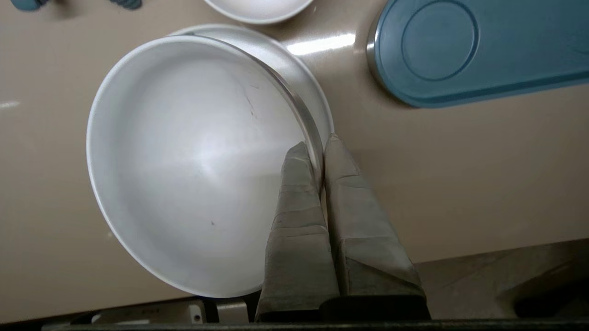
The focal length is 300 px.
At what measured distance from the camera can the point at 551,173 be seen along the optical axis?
34.5cm

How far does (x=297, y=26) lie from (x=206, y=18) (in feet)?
0.31

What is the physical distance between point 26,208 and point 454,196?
0.55 m

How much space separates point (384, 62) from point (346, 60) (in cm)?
5.4

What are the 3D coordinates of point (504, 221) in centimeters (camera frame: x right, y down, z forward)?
(26.0, 6.9, 36.7)

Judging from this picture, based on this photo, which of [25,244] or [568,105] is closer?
[568,105]

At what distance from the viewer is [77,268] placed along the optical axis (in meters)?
0.40

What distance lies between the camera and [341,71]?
325mm

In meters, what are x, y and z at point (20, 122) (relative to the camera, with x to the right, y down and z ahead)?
(-0.334, -0.054, 0.356)

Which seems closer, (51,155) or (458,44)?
(458,44)

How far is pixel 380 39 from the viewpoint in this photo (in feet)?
0.88

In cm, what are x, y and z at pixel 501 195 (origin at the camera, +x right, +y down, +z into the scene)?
(24.9, 3.5, 35.6)

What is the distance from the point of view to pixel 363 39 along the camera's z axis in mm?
315

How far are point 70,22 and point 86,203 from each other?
0.21 metres

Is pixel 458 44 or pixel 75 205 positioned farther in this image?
pixel 75 205

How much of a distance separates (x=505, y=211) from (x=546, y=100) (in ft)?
0.44

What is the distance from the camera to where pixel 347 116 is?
1.108 feet

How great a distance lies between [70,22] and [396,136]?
38.3 centimetres

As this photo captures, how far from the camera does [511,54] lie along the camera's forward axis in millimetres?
277

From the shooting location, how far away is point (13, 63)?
0.34m

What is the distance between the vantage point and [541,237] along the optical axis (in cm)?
36.8
